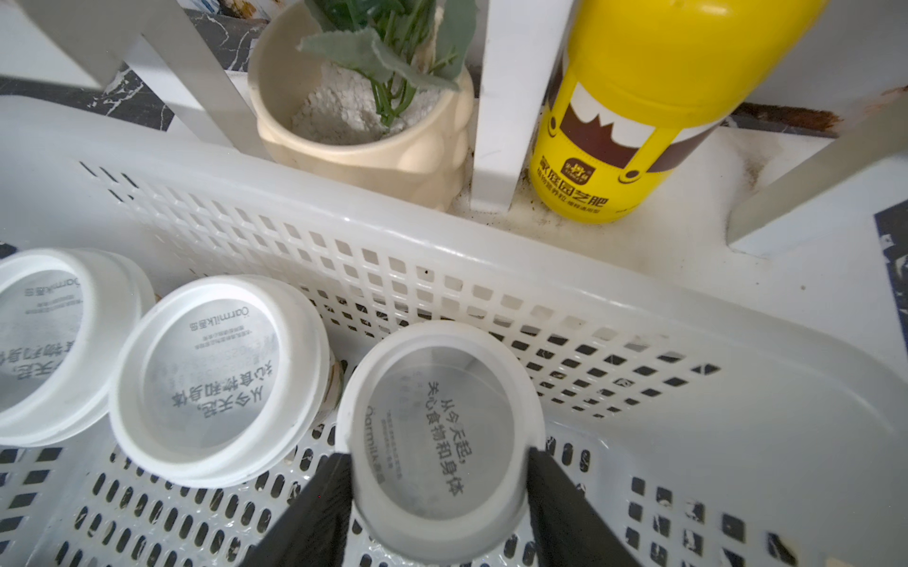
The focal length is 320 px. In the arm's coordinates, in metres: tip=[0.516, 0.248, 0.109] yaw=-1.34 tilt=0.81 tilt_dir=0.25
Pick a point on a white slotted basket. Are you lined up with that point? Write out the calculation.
White slotted basket: at (441, 241)
Where the gripper would land if lowered straight down: (441, 468)
Error right in the picture ≈ 0.000 m
Error up in the picture ≈ 0.062 m
Picture right, in the arm's axes = (cos(yaw), sin(yaw)) = (cos(-1.34), sin(-1.34)) = (0.229, -0.973)
Picture up, in the arm's axes = (-sin(yaw), cos(yaw)) = (0.973, 0.229)
Move = error right * picture right + error up * picture up = 0.000 * (0.229, -0.973) + 0.062 * (0.973, 0.229) = (0.060, 0.014) m
New position = tip + move = (0.516, 0.248) + (0.060, 0.014) = (0.576, 0.262) m
Length of the move = sqrt(0.060^2 + 0.014^2) = 0.062 m
Lined up (within 0.02 m)? 0.062 >= 0.02, so no
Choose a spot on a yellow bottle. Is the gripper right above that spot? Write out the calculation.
Yellow bottle: at (653, 98)
Where the gripper would land if lowered straight down: (441, 468)
Error right in the picture ≈ 0.076 m
Error up in the picture ≈ 0.115 m
Picture right, in the arm's axes = (cos(yaw), sin(yaw)) = (cos(-1.34), sin(-1.34)) = (0.229, -0.973)
Picture up, in the arm's axes = (-sin(yaw), cos(yaw)) = (0.973, 0.229)
Move = error right * picture right + error up * picture up = 0.076 * (0.229, -0.973) + 0.115 * (0.973, 0.229) = (0.129, -0.048) m
New position = tip + move = (0.516, 0.248) + (0.129, -0.048) = (0.645, 0.200) m
Length of the move = sqrt(0.129^2 + (-0.048)^2) = 0.138 m
Lined up (within 0.02 m)? 0.138 >= 0.02, so no
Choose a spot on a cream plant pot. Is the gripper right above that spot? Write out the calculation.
Cream plant pot: at (374, 147)
Where the gripper would land if lowered straight down: (441, 468)
Error right in the picture ≈ -0.025 m
Error up in the picture ≈ 0.102 m
Picture right, in the arm's axes = (cos(yaw), sin(yaw)) = (cos(-1.34), sin(-1.34)) = (0.229, -0.973)
Picture up, in the arm's axes = (-sin(yaw), cos(yaw)) = (0.973, 0.229)
Move = error right * picture right + error up * picture up = -0.025 * (0.229, -0.973) + 0.102 * (0.973, 0.229) = (0.094, 0.048) m
New position = tip + move = (0.516, 0.248) + (0.094, 0.048) = (0.610, 0.296) m
Length of the move = sqrt(0.094^2 + 0.048^2) = 0.106 m
Lined up (within 0.02 m)? 0.106 >= 0.02, so no
